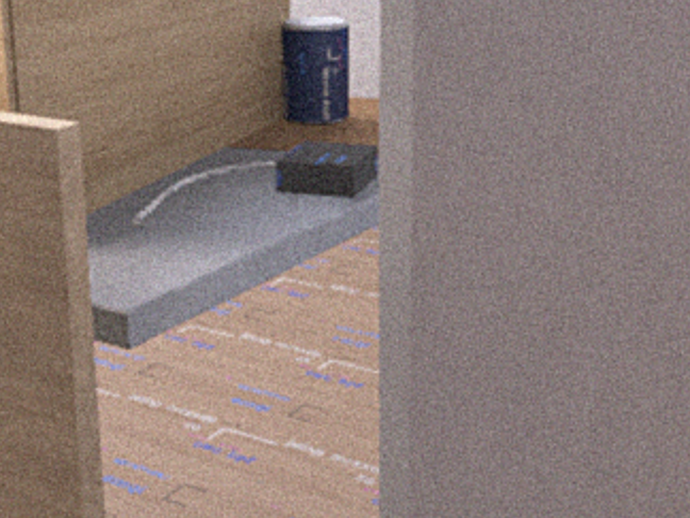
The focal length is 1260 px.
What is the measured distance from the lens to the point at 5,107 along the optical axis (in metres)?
0.939

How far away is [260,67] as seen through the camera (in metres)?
1.338

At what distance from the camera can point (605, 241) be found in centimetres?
96.7

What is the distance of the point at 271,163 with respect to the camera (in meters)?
1.200

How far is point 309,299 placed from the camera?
288.4 cm

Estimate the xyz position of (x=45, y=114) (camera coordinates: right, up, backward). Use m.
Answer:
(-0.237, 0.115, -0.977)

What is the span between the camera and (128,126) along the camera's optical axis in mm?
1098

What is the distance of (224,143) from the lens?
1278 mm

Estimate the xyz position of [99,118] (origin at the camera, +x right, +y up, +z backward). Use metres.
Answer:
(-0.209, 0.120, -1.051)

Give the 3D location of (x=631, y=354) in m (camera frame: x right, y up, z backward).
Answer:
(0.234, -0.078, -1.066)

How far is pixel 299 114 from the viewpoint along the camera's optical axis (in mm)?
1363

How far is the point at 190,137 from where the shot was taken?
1208 mm
